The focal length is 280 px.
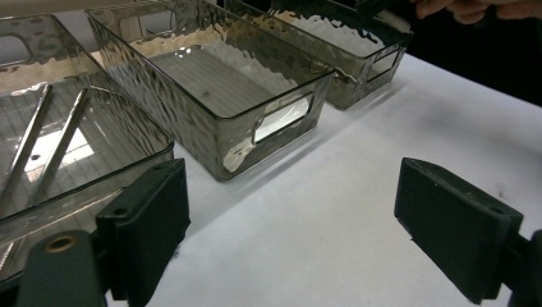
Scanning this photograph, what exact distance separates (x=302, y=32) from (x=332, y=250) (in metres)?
0.27

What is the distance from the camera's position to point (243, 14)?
16.45 inches

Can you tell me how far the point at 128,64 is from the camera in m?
0.29

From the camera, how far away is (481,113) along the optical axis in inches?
16.43

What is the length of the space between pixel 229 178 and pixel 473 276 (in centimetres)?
21.3

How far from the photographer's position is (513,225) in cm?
6.1

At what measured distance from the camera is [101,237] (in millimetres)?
63

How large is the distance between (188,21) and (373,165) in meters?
0.34

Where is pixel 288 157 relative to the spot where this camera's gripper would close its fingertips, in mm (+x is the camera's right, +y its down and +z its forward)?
(9, -3, 182)

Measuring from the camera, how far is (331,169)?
291mm

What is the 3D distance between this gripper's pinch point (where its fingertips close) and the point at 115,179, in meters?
0.11

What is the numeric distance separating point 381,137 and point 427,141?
61 mm

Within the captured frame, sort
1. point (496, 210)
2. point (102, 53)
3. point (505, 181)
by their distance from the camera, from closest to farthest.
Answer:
point (496, 210), point (505, 181), point (102, 53)

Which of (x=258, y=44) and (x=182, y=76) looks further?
(x=182, y=76)

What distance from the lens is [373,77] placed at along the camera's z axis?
1.249 feet

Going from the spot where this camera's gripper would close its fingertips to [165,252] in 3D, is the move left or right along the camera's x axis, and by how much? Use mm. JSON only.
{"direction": "left", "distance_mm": 40}

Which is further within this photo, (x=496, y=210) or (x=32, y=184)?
(x=32, y=184)

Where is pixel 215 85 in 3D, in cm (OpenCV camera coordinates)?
(-7.5, -9.2, 37.3)

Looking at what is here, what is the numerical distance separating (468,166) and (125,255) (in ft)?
1.22

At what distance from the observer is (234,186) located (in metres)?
0.26

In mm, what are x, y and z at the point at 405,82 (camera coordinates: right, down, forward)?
(222, -118, 455)

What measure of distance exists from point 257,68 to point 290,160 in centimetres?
15.2

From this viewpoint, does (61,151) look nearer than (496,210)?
No

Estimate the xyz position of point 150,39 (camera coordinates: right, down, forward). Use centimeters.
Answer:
(-17.3, -16.4, 39.5)

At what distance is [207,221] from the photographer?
23.0 cm

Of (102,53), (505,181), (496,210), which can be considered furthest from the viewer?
(102,53)

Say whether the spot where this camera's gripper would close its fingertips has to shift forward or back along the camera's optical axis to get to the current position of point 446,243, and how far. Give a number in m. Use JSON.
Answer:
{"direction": "back", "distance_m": 0.039}
